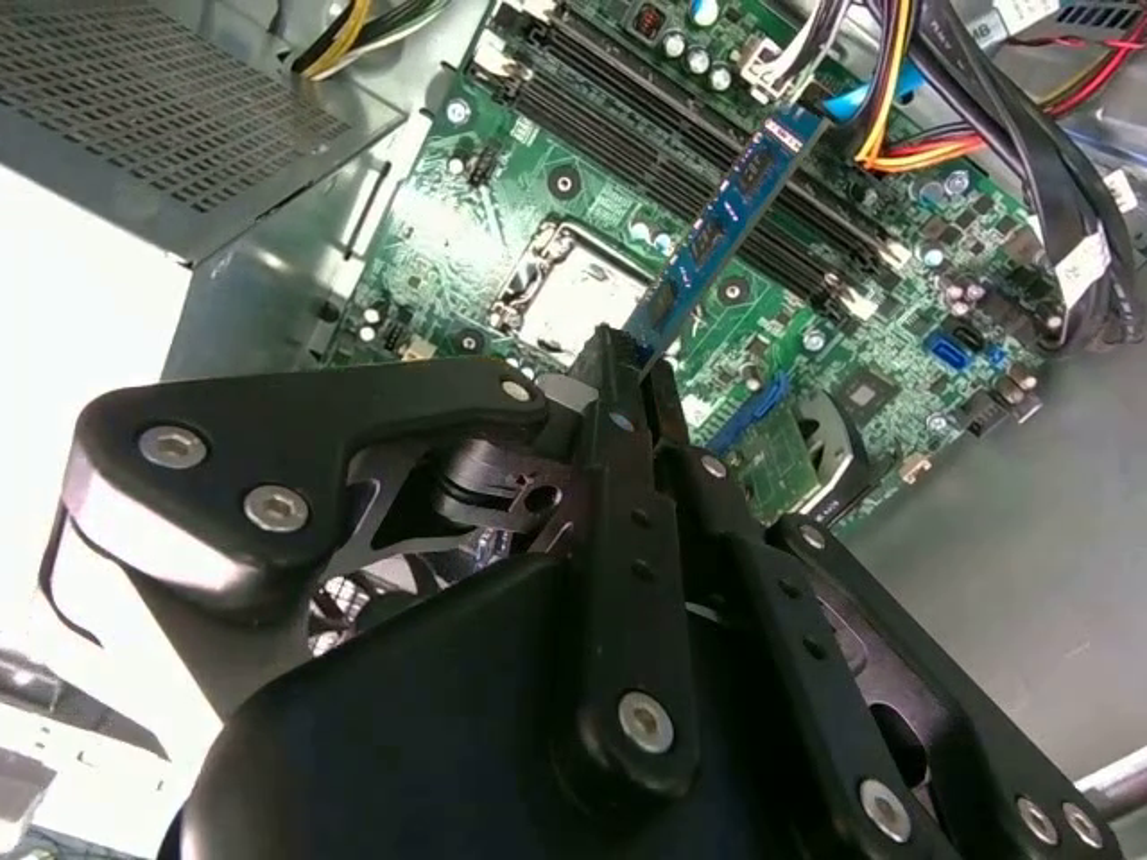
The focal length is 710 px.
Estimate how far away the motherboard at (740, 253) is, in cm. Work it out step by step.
Physical span ≈ 24.9 cm
Opposite edges: (426, 139), (1041, 363)
Span in pixels = √((1041 − 426)² + (363 − 139)²) = 655 px
Depth = focal length × physical span ÷ span in pixels = 710 × 24.9 ÷ 655 = 27.0 cm
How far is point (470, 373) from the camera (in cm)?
11.4
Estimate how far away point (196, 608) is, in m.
0.071
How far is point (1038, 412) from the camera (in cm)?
27.0
